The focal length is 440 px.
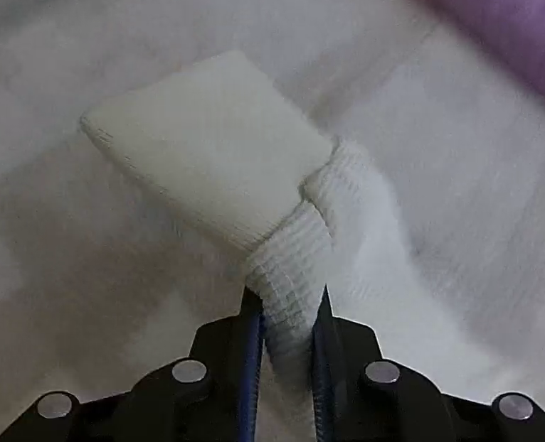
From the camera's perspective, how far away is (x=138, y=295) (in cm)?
23.6

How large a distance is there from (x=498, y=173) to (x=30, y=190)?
0.34 metres

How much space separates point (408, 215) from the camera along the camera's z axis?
0.28m

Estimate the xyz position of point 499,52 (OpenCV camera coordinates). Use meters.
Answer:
(0.236, -0.169, 0.381)

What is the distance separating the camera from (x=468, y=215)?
28.6 cm

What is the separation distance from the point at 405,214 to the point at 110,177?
19.2cm

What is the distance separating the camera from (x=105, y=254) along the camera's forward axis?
0.797 feet

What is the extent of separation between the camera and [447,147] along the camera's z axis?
309mm

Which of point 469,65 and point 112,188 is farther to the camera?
point 469,65

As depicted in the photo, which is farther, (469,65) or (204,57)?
(469,65)

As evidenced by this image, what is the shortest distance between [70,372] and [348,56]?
0.989 feet

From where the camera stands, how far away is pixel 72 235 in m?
0.24

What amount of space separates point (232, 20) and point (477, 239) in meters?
0.25

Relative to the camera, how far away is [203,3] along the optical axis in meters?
0.33

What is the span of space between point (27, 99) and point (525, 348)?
1.289 feet

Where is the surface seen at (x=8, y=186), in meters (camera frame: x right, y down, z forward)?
(-0.174, -0.019, 0.249)

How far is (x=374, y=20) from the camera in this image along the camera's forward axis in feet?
1.17

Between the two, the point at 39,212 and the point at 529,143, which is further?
the point at 529,143

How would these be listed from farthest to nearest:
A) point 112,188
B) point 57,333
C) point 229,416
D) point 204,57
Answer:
point 204,57, point 112,188, point 57,333, point 229,416

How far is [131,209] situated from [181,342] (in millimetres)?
87

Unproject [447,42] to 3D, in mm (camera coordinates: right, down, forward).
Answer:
(166, -166, 363)

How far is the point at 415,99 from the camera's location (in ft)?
1.06

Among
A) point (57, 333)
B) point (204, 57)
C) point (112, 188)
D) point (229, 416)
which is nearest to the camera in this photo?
point (229, 416)
